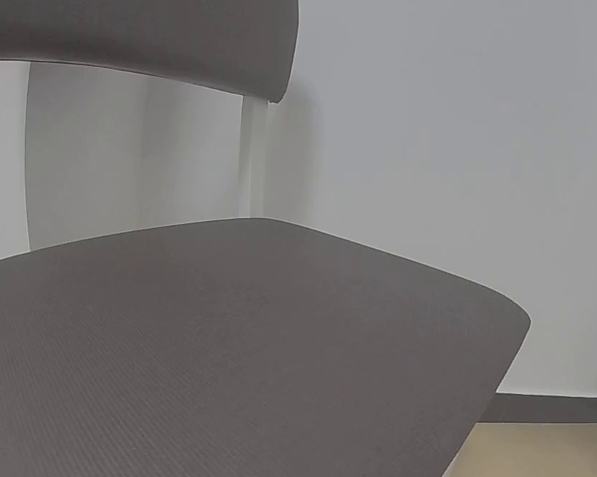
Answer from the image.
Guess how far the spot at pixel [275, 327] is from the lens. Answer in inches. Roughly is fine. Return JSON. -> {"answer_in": 8}
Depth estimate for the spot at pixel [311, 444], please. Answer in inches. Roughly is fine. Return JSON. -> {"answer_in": 5}
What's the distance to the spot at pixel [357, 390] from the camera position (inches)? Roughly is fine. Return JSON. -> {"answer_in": 6}
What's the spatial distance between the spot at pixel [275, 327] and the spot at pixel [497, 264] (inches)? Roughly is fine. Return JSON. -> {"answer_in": 23}
